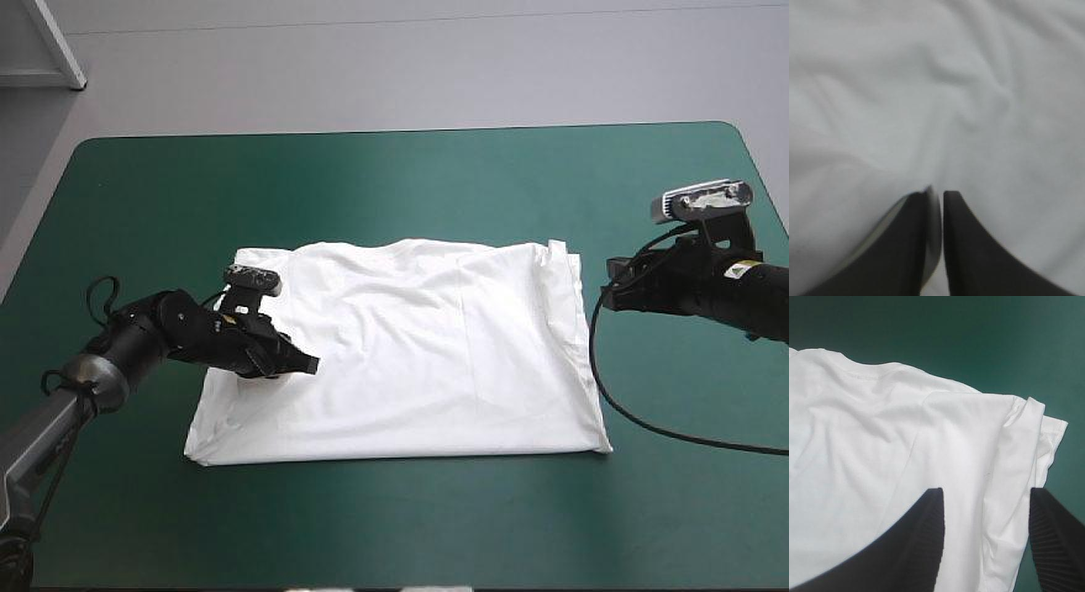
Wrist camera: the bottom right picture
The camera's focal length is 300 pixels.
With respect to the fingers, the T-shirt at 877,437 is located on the left.
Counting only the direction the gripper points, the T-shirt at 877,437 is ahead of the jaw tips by 0.28 metres.
